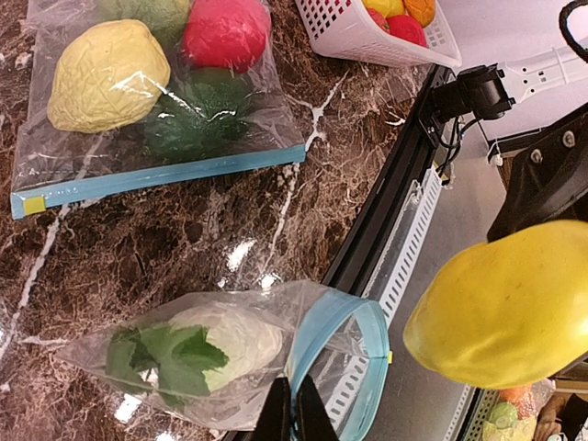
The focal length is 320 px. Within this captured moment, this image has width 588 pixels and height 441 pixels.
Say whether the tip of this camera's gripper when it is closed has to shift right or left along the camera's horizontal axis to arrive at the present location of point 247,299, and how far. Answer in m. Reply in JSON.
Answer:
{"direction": "left", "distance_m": 0.033}

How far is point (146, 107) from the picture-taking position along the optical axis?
174mm

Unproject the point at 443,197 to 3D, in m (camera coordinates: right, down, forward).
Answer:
(0.261, -0.041, 0.480)

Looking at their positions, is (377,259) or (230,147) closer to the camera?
(230,147)

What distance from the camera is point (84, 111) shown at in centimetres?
14.8

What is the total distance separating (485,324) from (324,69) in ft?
1.14

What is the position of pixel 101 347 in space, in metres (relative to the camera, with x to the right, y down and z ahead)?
(-0.130, 0.089, 0.184)

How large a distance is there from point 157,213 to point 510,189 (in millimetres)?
221

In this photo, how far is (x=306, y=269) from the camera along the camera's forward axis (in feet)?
0.97

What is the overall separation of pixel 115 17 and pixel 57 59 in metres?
0.07

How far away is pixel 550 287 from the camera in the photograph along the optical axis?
0.195ft

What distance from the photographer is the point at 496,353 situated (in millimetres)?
69

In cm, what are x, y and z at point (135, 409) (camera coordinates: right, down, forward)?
(-11.3, 14.1, 18.9)

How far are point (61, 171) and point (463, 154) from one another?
2.148ft

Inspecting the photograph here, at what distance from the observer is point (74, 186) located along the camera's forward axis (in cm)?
16.4

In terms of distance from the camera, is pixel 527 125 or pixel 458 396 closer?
pixel 458 396

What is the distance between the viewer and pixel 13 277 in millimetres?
153

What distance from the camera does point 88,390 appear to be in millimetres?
172

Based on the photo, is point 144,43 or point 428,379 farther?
point 428,379

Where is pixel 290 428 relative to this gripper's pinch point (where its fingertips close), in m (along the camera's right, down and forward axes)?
(-0.001, 0.001, -0.021)

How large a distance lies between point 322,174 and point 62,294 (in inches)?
10.28

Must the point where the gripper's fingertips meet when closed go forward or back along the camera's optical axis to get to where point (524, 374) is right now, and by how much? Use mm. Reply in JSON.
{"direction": "back", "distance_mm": 28}

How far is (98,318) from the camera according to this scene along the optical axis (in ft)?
0.61

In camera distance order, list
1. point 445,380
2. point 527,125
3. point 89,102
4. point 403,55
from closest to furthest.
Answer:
1. point 89,102
2. point 403,55
3. point 445,380
4. point 527,125

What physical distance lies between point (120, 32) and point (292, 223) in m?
0.21

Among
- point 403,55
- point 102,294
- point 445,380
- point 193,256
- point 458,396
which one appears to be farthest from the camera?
point 458,396

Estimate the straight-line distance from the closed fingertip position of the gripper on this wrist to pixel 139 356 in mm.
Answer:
149
